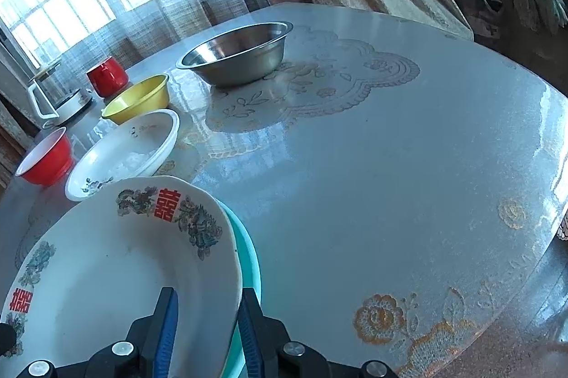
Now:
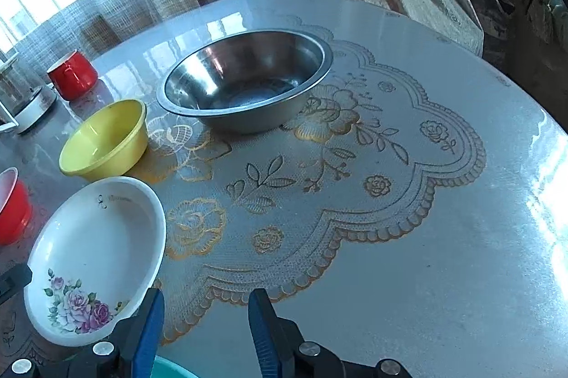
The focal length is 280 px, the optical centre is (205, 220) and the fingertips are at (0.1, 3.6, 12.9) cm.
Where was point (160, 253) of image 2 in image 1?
[172, 143]
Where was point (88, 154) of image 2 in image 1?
[123, 107]
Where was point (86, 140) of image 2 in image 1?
[122, 102]
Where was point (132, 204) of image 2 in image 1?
[158, 127]
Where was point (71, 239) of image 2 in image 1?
[108, 158]
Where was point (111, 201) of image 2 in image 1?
[141, 131]
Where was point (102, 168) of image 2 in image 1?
[134, 110]
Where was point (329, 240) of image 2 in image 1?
[290, 118]
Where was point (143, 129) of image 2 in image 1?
[166, 88]
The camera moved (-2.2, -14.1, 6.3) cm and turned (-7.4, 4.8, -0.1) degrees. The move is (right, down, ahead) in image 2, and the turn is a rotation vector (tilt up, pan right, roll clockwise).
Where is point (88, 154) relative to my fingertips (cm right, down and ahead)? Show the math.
Match in image 1: (123, 107)
Lens distortion: too large to triangulate
Depth by eye ≈ 31.4 cm
Right of the camera ≈ -14.3 cm
Down from the camera ≈ -8.1 cm
Offset = (right, down, depth) - fingertips = (-14.3, -8.1, 31.4) - (0.1, 3.6, 12.9) = (-14.4, -11.7, 18.5) cm
Between the fingers? no
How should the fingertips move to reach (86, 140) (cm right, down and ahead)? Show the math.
Match in image 1: (122, 102)
Lens distortion: too large to triangulate
Depth by eye ≈ 31.0 cm
Right of the camera ≈ -14.6 cm
Down from the camera ≈ -9.8 cm
Offset = (right, down, depth) - fingertips = (-14.6, -9.8, 31.0) - (0.1, 3.6, 12.9) = (-14.7, -13.4, 18.1) cm
Between the fingers? no
